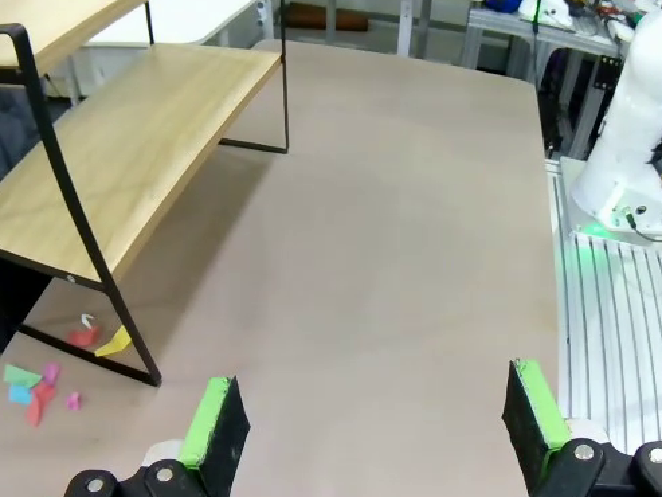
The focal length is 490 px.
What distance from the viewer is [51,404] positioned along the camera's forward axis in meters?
0.428

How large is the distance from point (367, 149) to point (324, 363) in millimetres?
365

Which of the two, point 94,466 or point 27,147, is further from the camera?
point 27,147

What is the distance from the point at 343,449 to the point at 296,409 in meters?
0.059

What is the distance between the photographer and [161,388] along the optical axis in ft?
1.484

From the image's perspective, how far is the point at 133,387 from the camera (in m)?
0.450

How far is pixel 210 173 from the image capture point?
0.681 meters

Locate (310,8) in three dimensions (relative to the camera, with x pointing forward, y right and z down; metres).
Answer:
(3.119, -0.146, -1.665)

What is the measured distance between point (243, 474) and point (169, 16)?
45.81 inches

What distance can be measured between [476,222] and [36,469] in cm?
59.0

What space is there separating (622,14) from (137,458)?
7.455 feet

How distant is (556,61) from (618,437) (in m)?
2.267

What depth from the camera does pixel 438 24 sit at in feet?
10.431

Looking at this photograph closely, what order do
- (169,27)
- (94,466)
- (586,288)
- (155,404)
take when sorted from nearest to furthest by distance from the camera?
(94,466) → (155,404) → (586,288) → (169,27)

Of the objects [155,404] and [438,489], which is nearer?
[438,489]

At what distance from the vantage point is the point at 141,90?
0.534m

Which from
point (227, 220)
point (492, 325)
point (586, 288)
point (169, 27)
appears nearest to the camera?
point (492, 325)

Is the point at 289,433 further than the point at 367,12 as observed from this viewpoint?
No

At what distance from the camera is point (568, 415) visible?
0.577 meters

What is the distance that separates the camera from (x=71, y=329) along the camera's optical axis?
0.493 meters

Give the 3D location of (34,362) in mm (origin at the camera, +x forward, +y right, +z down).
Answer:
(460, -328, 127)

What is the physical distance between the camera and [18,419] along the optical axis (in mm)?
411

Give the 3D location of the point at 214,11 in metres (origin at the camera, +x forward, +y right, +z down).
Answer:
(1.171, -0.314, -0.629)
